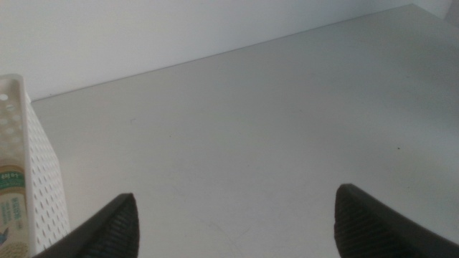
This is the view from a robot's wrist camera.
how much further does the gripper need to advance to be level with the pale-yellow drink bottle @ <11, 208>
~19.6 cm

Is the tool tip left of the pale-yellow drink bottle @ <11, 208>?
Nope

